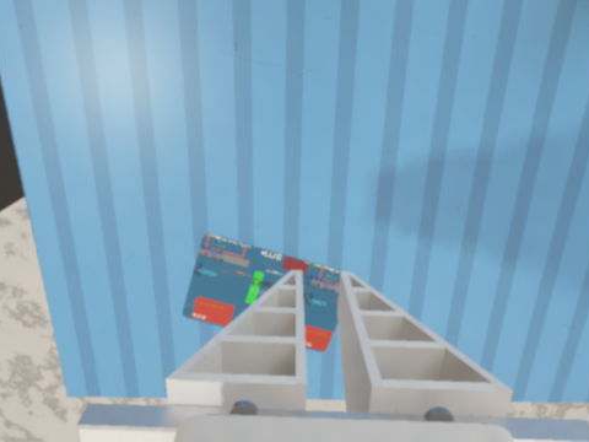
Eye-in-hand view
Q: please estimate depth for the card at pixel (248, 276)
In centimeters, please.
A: 25.0 centimeters.
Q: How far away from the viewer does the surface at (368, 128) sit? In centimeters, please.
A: 22.1 centimeters.
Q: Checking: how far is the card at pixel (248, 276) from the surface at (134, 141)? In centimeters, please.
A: 9.1 centimeters.
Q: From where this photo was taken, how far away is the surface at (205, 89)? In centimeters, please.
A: 21.4 centimeters.
